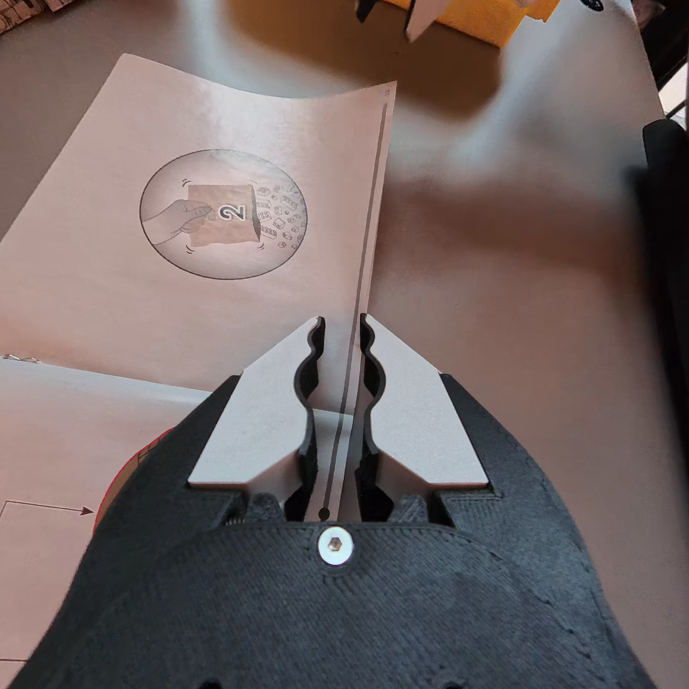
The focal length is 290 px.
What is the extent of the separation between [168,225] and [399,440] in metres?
0.16

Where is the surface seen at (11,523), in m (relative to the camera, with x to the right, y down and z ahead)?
(-0.121, 0.065, 0.105)

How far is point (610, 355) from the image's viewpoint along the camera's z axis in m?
0.19

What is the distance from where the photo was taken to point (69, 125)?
0.526 feet

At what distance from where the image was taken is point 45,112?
15.9 cm

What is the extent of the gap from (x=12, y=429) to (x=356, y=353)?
0.14 metres

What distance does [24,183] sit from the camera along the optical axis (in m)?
0.15

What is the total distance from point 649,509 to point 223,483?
230 millimetres

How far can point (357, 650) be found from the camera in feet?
0.13

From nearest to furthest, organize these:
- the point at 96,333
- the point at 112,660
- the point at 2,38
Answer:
the point at 112,660 → the point at 96,333 → the point at 2,38

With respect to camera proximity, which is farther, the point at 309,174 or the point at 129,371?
the point at 309,174

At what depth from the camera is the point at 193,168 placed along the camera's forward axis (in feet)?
0.55

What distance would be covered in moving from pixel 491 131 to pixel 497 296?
0.491 feet

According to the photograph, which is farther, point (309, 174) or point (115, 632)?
point (309, 174)

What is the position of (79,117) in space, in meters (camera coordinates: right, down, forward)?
(-0.149, -0.128, 0.163)

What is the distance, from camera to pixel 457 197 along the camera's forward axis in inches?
8.04

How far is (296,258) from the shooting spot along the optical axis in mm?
165
